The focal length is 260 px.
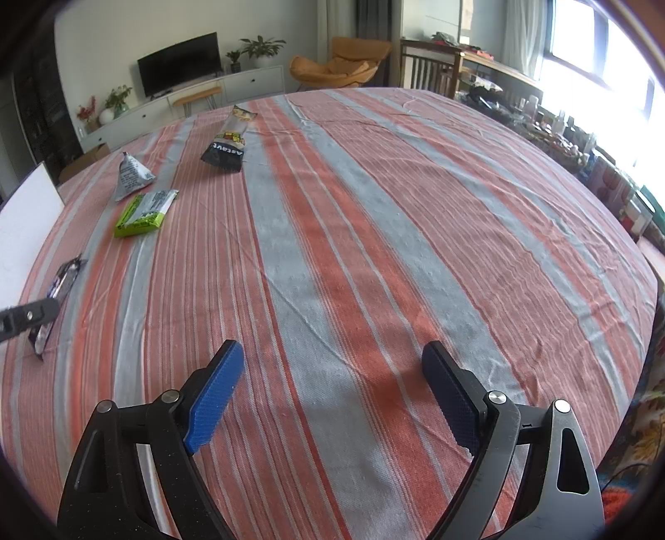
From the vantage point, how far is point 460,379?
7.8cm

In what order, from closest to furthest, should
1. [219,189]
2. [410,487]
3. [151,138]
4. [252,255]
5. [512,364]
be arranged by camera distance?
[410,487]
[512,364]
[252,255]
[219,189]
[151,138]

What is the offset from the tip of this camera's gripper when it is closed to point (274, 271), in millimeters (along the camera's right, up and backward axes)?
(-34, 38, -23)

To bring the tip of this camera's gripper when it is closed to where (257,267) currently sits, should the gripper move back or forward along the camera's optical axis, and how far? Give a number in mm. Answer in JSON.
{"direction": "forward", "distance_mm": 26}

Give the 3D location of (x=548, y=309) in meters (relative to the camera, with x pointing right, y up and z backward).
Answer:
(0.151, -0.024, -0.127)

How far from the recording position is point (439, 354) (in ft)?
0.320

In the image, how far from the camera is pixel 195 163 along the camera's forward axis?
0.261 metres

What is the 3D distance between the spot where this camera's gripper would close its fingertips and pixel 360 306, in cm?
2.6

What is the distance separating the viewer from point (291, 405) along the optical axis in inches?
4.12

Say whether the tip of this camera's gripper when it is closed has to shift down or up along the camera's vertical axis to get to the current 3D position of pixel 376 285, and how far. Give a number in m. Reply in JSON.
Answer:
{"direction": "up", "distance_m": 0.030}

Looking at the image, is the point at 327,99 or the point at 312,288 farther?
the point at 327,99

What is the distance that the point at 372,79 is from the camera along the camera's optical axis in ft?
6.257

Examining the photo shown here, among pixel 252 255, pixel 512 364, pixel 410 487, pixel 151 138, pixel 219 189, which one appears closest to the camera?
pixel 410 487

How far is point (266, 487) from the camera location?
0.079m

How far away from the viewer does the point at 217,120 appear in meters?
0.372

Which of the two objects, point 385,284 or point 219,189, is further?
point 219,189

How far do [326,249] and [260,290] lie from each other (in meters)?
0.049

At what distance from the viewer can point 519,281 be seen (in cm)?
14.2

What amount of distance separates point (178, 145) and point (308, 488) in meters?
0.436

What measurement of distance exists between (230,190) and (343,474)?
0.227m

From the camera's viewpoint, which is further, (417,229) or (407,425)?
(417,229)

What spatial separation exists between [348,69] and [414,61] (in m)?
0.655

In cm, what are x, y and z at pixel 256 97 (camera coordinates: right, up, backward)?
(-75.1, 183.2, -211.5)

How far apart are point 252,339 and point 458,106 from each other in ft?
2.034

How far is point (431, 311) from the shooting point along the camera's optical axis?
133 mm

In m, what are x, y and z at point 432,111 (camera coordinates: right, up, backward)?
(0.197, 0.309, -0.385)

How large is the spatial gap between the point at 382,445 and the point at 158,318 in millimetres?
143
